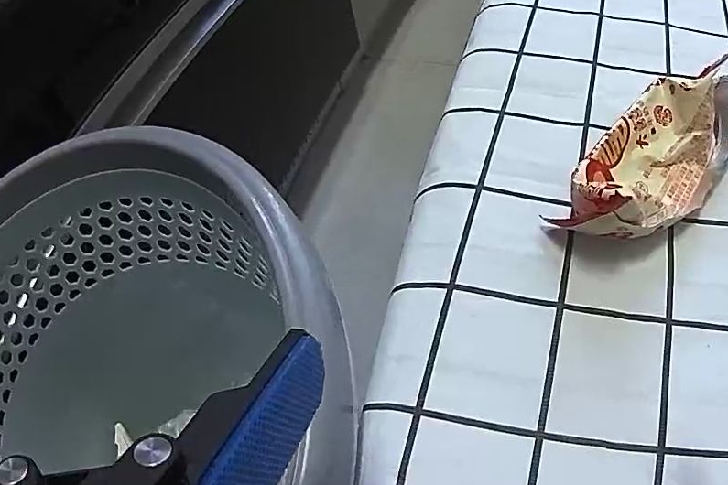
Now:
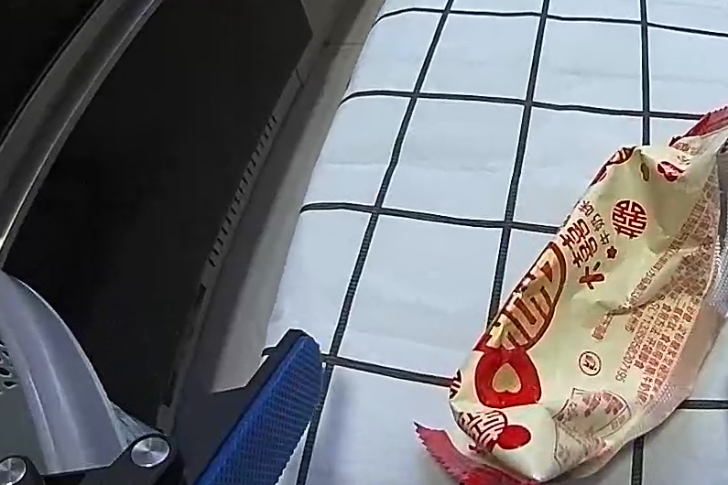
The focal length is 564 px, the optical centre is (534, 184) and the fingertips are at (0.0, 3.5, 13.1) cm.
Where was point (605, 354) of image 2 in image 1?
[650, 185]
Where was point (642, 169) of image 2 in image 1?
[670, 88]
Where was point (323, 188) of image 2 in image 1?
[462, 101]
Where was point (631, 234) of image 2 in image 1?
[664, 124]
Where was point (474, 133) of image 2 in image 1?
[561, 76]
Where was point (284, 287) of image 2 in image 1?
[436, 156]
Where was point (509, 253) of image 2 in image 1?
[588, 138]
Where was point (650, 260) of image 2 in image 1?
[674, 139]
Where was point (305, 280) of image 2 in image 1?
[457, 148]
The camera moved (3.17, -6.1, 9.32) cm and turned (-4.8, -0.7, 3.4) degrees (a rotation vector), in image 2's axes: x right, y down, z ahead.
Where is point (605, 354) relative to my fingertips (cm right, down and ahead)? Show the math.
Same point in image 1: (650, 185)
Lens distortion: small
Without the rotation = (650, 185) rotated by (4.8, 0.7, -3.4) degrees = (656, 130)
Parallax in y = 130 − 354 = -224 px
Pixels from centre = 130 − 184 = -54 px
Depth = (focal length × move down − pixels from centre × move ahead) ÷ parallax = (564 × (-6.1) − (-54) × 9.32) ÷ (-224) = (-3440.4 − (-503.28)) ÷ (-224) = -2937.12 ÷ (-224) = 13.1 cm
Right of the camera ≈ 1.7 cm
Down from the camera ≈ 4.1 cm
From the fingertips = (right, down, depth) − fingertips = (1.7, 4.1, 13.1) − (0.0, 3.5, 13.1) = (1.7, 0.6, 0.0) cm
Between the fingers? yes
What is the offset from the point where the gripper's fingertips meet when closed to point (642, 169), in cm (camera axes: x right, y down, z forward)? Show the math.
Same point in image 1: (670, 88)
Lens distortion: small
Without the rotation = (670, 88) rotated by (4.8, 0.7, -3.4) degrees = (672, 30)
Parallax in y = 30 − 169 = -139 px
Pixels from centre = 30 − 184 = -154 px
Depth = (focal length × move down − pixels from centre × move ahead) ÷ parallax = (564 × (-6.1) − (-154) × 9.32) ÷ (-139) = (-3440.4 − (-1435.28)) ÷ (-139) = -2005.12 ÷ (-139) = 14.4 cm
Right of the camera = (x − centre x) × depth ÷ focal length = (642 − 534) × 14.4 ÷ 564 = 2.8 cm
Down from the camera = (y − centre y) × depth ÷ focal length = (169 − 184) × 14.4 ÷ 564 = -0.4 cm
From the fingertips = (right, down, depth) − fingertips = (2.8, -0.4, 14.4) − (0.0, 3.5, 13.1) = (2.8, -3.9, 1.3) cm
Between the fingers? no
